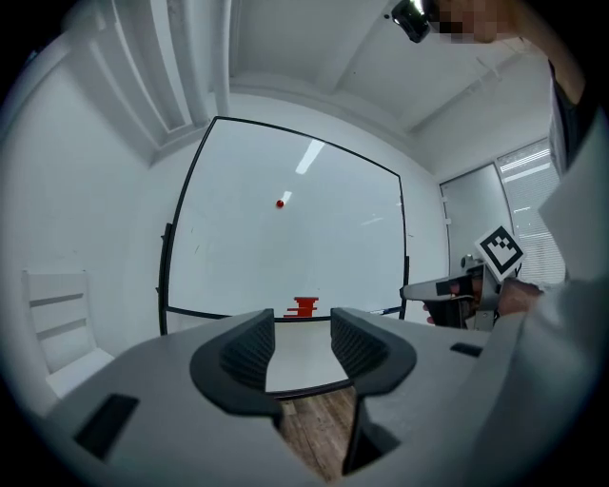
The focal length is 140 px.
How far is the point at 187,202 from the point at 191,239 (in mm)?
151

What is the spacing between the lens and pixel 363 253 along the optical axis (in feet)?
2.243

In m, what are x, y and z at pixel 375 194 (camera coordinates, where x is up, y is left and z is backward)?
(0.270, -0.415, -0.764)

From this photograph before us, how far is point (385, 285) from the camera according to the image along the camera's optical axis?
714 millimetres

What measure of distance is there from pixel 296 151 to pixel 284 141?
0.084 meters

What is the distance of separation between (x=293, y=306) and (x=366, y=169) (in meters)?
0.840

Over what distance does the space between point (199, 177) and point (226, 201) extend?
16.8cm

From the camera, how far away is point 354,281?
650 millimetres

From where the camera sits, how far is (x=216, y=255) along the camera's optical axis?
48.6 cm

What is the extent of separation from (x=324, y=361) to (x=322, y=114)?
2.177 metres

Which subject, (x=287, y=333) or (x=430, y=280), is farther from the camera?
(x=430, y=280)

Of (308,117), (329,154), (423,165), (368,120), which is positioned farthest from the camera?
(423,165)

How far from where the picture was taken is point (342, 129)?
1199 mm

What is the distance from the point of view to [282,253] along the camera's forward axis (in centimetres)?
56.2

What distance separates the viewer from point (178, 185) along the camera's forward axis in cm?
74.3

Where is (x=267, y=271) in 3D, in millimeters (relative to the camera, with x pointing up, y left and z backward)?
(-118, 138, -537)

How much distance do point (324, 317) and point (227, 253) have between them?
1.569 feet

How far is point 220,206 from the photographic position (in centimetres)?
50.8

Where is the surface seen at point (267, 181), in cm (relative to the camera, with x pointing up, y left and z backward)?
(25.5, 15.3, -57.7)

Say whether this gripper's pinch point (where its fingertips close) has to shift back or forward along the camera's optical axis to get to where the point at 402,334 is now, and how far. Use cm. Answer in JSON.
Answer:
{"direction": "back", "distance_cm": 6.5}

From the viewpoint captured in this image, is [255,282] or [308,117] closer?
[255,282]

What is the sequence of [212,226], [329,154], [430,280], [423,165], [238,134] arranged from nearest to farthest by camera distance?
1. [212,226]
2. [238,134]
3. [329,154]
4. [430,280]
5. [423,165]

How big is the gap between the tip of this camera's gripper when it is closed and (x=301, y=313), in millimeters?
511

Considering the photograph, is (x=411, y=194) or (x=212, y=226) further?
(x=411, y=194)

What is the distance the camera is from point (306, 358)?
2.727 feet

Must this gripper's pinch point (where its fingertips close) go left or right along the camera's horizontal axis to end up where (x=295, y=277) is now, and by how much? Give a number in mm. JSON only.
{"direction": "left", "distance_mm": 41}

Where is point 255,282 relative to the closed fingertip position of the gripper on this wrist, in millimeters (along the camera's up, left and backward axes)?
(-106, 191, -408)
